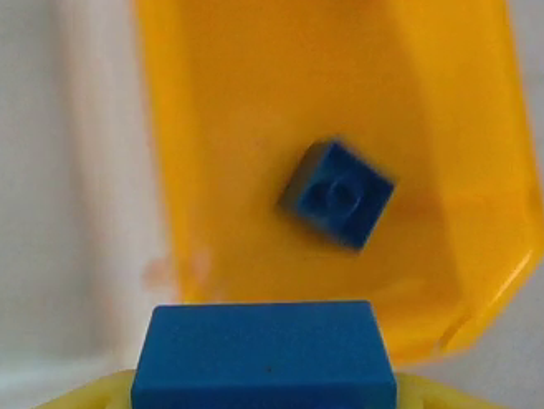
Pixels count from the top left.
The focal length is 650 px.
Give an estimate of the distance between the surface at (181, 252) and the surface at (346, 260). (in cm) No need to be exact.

12 cm

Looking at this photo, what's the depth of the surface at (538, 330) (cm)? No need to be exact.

30 cm

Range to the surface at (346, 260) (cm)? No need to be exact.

26 cm

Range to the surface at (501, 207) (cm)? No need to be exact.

21 cm

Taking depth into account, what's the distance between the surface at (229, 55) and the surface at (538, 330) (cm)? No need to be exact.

19 cm

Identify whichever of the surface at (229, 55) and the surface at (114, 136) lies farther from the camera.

The surface at (229, 55)

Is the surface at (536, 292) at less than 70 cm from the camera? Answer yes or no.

Yes

